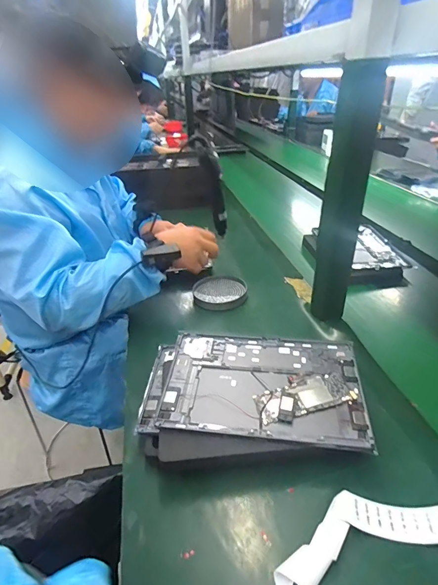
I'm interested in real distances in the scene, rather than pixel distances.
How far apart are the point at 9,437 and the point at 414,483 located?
1399 mm

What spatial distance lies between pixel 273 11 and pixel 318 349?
7.220ft

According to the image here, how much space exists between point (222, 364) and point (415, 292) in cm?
55.9

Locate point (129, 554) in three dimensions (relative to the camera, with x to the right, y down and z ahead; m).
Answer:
(-0.091, 0.264, 0.360)

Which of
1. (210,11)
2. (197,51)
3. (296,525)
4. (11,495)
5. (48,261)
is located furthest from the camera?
(210,11)

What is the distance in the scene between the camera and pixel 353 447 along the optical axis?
0.403 meters

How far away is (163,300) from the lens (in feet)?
2.498

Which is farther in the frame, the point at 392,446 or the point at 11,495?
the point at 11,495

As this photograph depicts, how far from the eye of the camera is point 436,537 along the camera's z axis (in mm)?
347

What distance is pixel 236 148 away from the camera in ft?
6.664

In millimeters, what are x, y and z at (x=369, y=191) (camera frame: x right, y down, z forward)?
(608, -408, 1440)

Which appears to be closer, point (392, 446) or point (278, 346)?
point (392, 446)

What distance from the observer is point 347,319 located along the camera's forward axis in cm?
73.1

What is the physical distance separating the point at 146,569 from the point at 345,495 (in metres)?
0.218

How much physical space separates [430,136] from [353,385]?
1.530 metres

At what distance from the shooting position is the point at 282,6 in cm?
196.5

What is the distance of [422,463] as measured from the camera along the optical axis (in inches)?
16.89

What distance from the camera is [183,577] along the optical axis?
1.135 feet

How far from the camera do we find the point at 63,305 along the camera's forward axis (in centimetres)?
61.2

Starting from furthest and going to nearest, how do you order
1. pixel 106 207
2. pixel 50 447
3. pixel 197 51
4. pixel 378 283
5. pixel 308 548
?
pixel 197 51 → pixel 50 447 → pixel 106 207 → pixel 378 283 → pixel 308 548

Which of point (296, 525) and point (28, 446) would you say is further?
point (28, 446)

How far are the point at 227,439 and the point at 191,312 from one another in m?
0.340

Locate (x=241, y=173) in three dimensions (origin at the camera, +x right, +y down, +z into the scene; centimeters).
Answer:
(13.9, -72.0, 216.0)
